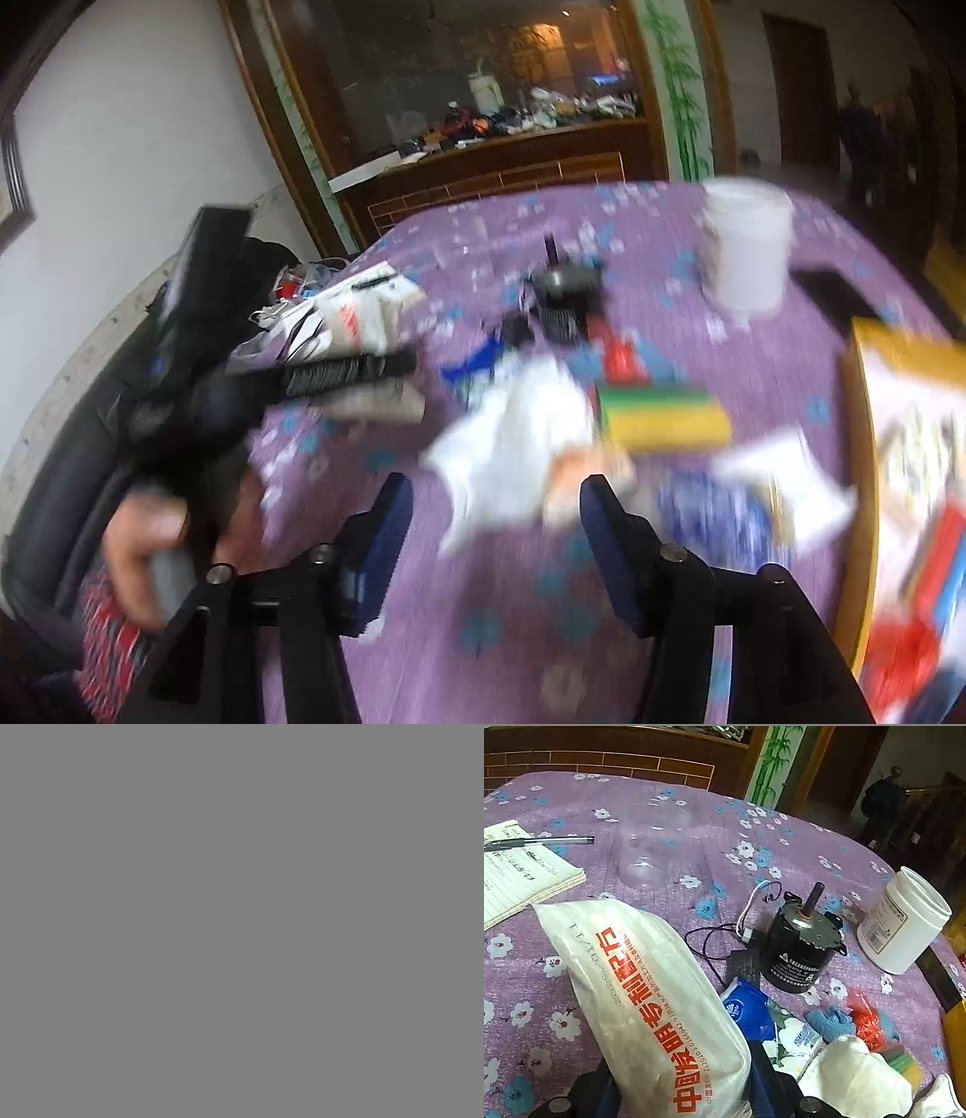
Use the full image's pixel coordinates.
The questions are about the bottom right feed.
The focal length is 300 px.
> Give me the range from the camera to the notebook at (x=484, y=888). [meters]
0.215 m
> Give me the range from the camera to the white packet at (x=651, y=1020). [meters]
0.095 m
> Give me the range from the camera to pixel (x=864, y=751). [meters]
3.969 m
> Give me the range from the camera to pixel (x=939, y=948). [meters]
0.442 m
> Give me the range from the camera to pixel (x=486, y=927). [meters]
0.189 m
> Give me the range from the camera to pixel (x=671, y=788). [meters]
0.528 m
